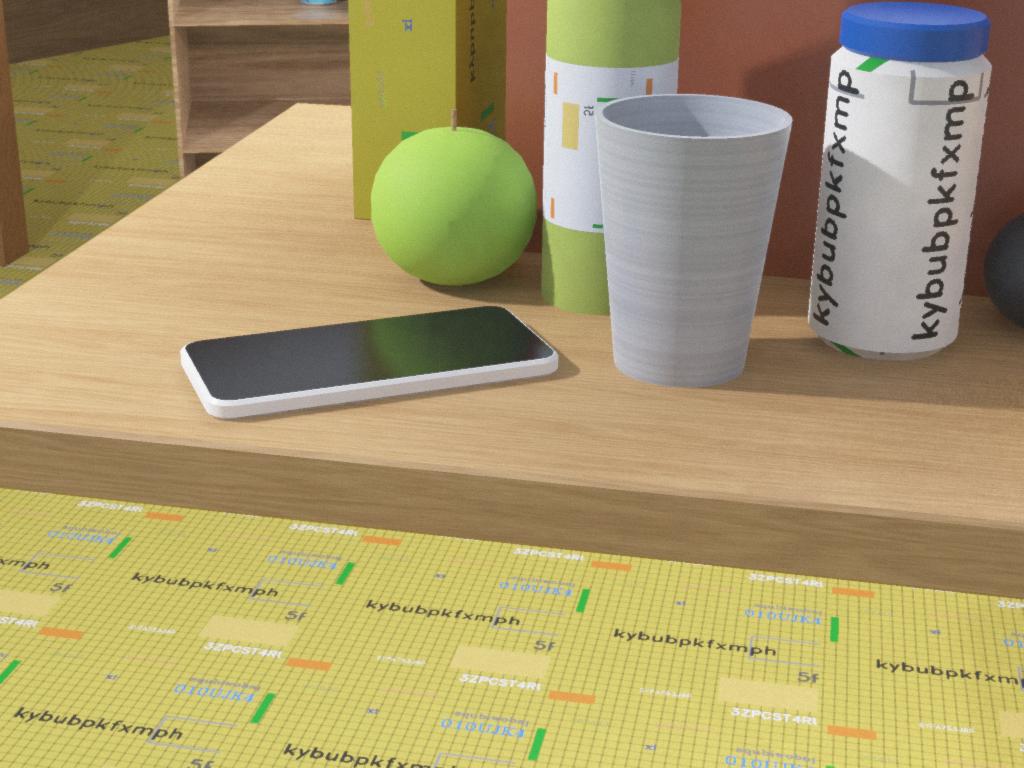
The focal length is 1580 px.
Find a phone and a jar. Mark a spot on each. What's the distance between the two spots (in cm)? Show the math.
Phone: at (363, 361), depth ~ 65.7 cm
Jar: at (899, 178), depth ~ 65.1 cm
Offset in the image plane ~ 23.3 cm
Depth offset = 65.7 - 65.1 = 0.6 cm
Distance = sqrt(offset in the image plane**2 + depth offset**2) = sqrt(23.3**2 + 0.6**2) = 23.3 cm
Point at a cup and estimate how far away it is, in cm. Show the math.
Location: (687, 229)
Opposite edges: (694, 94), (694, 386)
Size in the image = 386 - 94 = 292 px
Real size ~ 12.6 cm
Distance = focal length * real size / size in the image = 1580 * 12.6 / 292 = 68.2 cm
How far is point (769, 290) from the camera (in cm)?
77.1
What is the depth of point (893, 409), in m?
0.64
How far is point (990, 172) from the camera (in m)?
0.74
